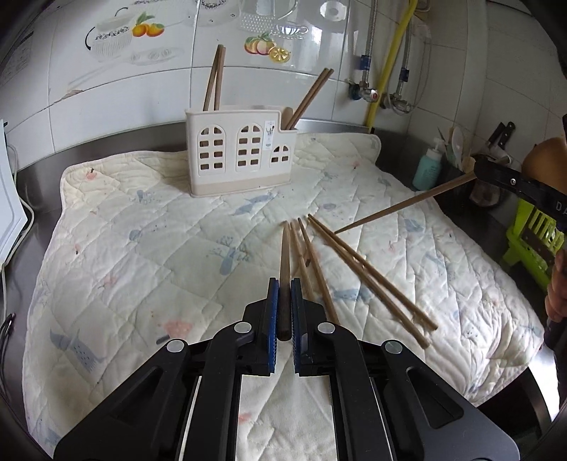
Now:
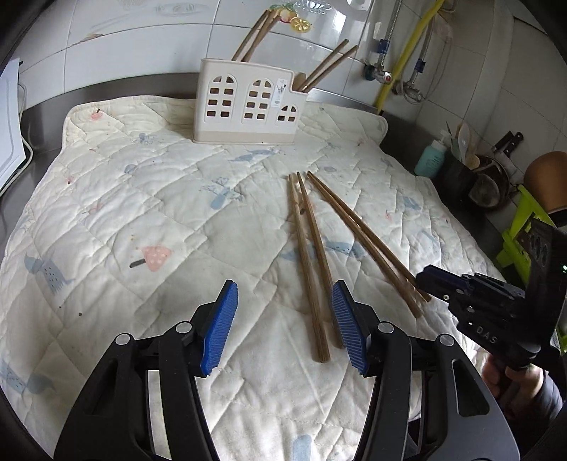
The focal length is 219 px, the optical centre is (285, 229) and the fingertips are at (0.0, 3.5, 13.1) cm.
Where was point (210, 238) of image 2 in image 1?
[225, 306]
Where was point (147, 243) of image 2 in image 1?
[168, 319]
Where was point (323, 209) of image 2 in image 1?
[327, 256]
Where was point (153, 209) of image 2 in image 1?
[166, 281]
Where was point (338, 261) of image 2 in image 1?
[346, 310]
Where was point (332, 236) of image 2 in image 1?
[338, 284]
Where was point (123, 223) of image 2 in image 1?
[140, 299]
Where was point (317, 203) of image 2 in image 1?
[321, 250]
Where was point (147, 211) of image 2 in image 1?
[160, 284]
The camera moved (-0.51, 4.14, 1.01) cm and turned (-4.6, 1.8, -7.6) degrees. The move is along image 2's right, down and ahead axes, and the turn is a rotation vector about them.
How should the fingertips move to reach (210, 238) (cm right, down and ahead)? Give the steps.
In image 1: (225, 306)
Lens distortion: too large to triangulate
Estimated depth ≈ 18.6 cm
Right of the camera ≈ -6.7 cm
Down from the camera ≈ 0.8 cm
From the fingertips = (right, down, depth) - fingertips = (-6.7, 0.8, 18.6) - (0.0, 3.5, 13.1) = (-6.7, -2.7, 5.5) cm
Is that point where the fingertips would close? no
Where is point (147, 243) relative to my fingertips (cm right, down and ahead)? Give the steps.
In image 1: (168, 319)
Lens distortion: too large to triangulate
Estimated depth ≈ 16.2 cm
Right of the camera ≈ -11.9 cm
Down from the camera ≈ 1.2 cm
From the fingertips = (right, down, depth) - fingertips = (-11.9, 1.2, 16.2) - (0.0, 3.5, 13.1) = (-11.9, -2.3, 3.1) cm
Is that point where the fingertips would close? no
